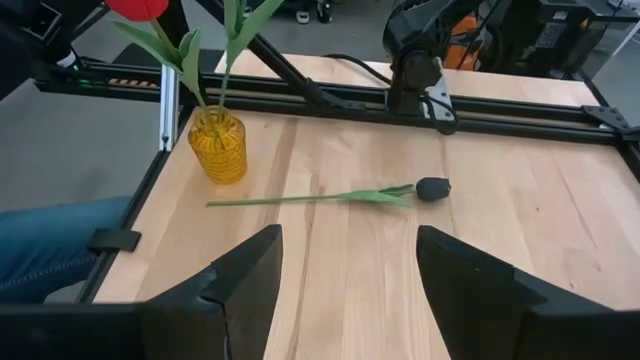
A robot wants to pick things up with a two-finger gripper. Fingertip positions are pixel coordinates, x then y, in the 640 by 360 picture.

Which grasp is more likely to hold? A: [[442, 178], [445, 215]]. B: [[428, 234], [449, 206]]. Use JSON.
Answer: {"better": "A", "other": "misses"}

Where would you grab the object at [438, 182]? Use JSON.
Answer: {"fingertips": [[401, 191], [459, 196]]}

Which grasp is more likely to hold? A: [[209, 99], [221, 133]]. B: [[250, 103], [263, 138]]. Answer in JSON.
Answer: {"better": "A", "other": "misses"}

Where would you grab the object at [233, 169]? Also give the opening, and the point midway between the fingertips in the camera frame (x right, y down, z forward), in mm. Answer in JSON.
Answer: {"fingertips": [[185, 124], [246, 115]], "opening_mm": 74, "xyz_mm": [-132, -77, 403]}

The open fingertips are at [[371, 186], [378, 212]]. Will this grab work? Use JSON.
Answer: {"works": true}

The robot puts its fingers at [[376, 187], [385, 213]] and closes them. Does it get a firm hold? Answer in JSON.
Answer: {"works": true}

